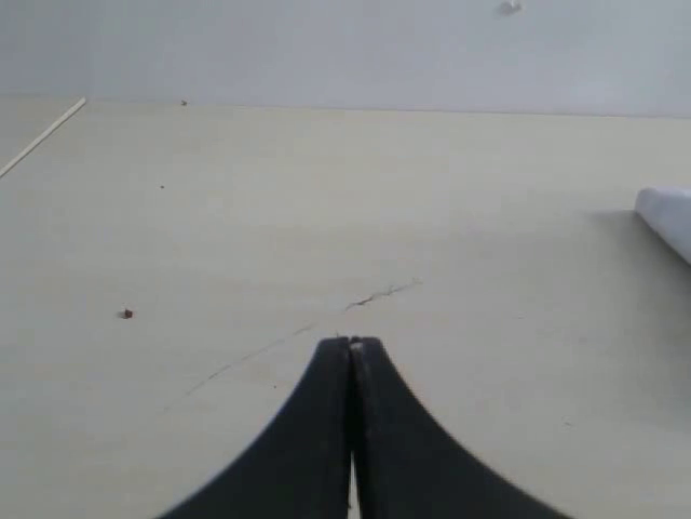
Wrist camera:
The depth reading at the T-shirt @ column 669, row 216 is 435 mm.
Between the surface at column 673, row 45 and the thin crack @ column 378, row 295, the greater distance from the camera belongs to the surface at column 673, row 45.
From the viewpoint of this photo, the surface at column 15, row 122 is 618 mm away.
